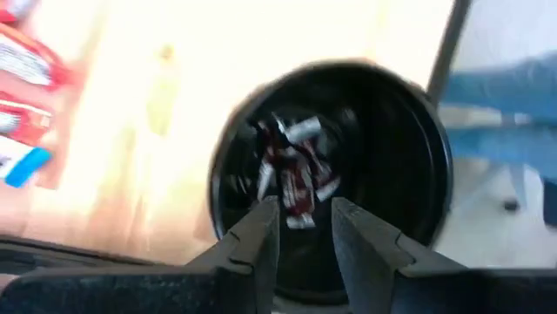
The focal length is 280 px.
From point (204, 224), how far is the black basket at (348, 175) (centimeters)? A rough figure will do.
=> Approximately 14cm.
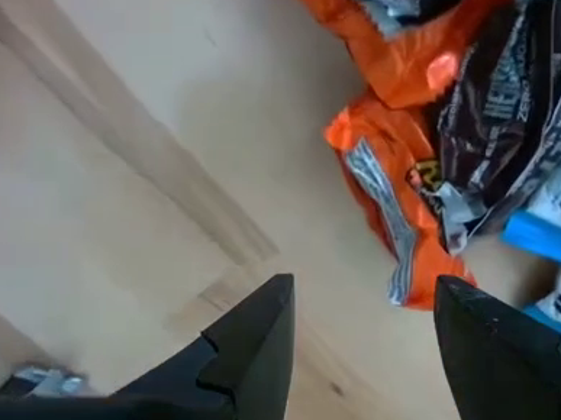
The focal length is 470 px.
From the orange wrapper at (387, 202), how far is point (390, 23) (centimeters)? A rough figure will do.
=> Approximately 5cm.
